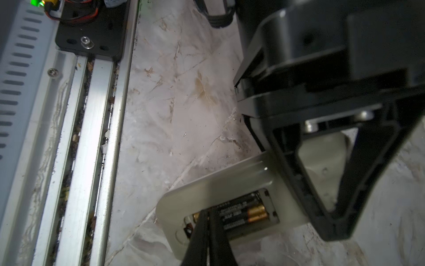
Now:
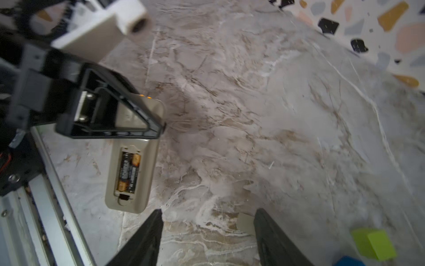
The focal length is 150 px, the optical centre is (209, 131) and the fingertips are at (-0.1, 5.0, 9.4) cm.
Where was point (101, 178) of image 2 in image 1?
[168, 127]
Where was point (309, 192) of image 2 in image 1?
out of view
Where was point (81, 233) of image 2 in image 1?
[115, 170]
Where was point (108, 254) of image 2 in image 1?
[128, 220]
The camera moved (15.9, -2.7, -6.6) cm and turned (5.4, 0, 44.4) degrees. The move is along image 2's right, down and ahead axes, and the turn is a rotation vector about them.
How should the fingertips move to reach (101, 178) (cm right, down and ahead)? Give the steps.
In image 1: (168, 127)
Lens distortion: small
With the camera's turn undone = (168, 127) rotated by (-5.4, 0, -44.4) degrees = (182, 170)
Disparity in x = 182 - 101 = 81 px
Pixels from centre = 182 - 209 = -27 px
Depth = (focal length * move right - pixels from centre * move ahead) / disparity = (150 * 15.9 - (-27) * (-6.6)) / 81 = (2385 - 178.2) / 81 = 2206.8 / 81 = 27.2 cm
Right of the camera: about -19.6 cm
Down from the camera: about 8.0 cm
From the fingertips = (right, down, depth) - fingertips = (-19.6, 8.0, 27.2) - (-0.1, 5.0, 9.4) = (-19.5, 3.0, 17.8) cm
Between the fingers? no
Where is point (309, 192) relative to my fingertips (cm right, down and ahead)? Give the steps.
In image 1: out of view, so can't triangulate
Depth: about 26.4 cm
Right of the camera: about 17.8 cm
Down from the camera: about 10.1 cm
From the fingertips = (right, down, depth) - fingertips = (17.8, 10.1, 26.4) - (-0.1, 5.0, 9.4) = (17.9, 5.1, 17.0) cm
Between the fingers? no
